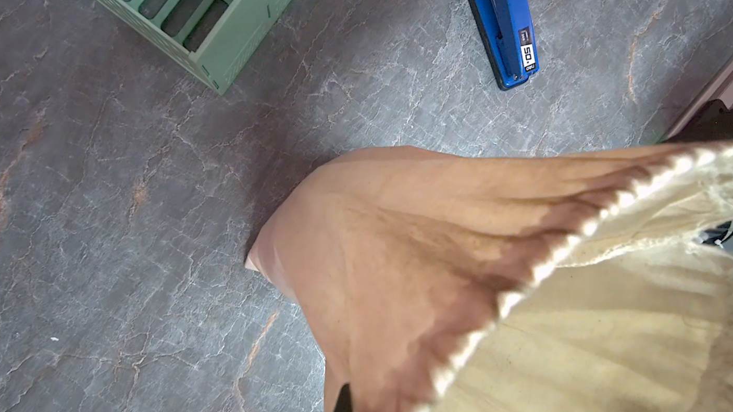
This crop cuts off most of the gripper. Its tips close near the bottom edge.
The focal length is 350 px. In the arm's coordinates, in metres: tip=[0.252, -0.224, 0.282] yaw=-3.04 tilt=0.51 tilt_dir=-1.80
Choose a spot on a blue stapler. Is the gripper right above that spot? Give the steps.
Blue stapler: pixel (501, 8)
Going straight down, the gripper lands at: (318, 255)
Offset right in the image ≈ 0.186 m
Offset up in the image ≈ 0.236 m
Image right, in the arm's axes = (cos(yaw), sin(yaw)) = (cos(-3.04), sin(-3.04)) = (-0.995, -0.101)
Image up, in the arm's axes = (-sin(yaw), cos(yaw)) = (0.101, -0.995)
Move = offset right * image right + offset up * image up = 0.186 * (-0.995, -0.101) + 0.236 * (0.101, -0.995) = (-0.161, -0.254) m
Goal = tip + move = (0.252, -0.224) + (-0.161, -0.254) = (0.091, -0.478) m
Distance to move = sqrt((-0.161)^2 + (-0.254)^2) = 0.301 m
Lined up (within 0.02 m)? 0.301 >= 0.02, so no
